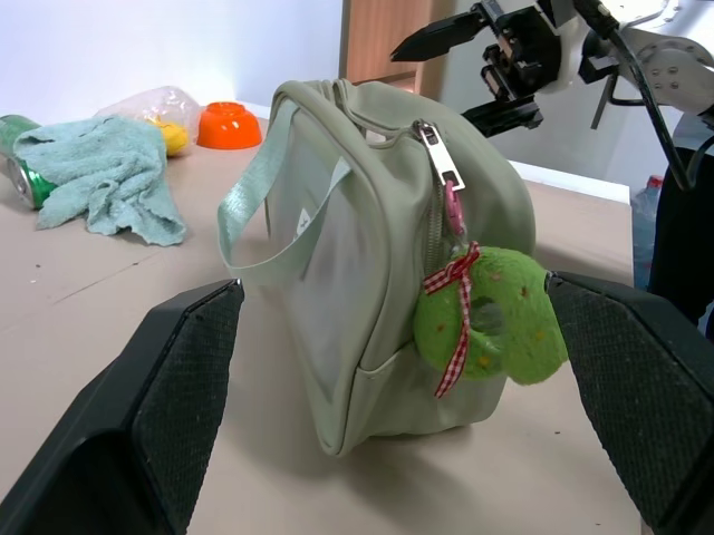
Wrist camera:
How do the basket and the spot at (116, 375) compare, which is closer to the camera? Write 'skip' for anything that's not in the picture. skip
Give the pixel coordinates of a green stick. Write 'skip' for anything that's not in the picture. skip
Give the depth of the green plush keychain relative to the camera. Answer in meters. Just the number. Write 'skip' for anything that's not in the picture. 0.163
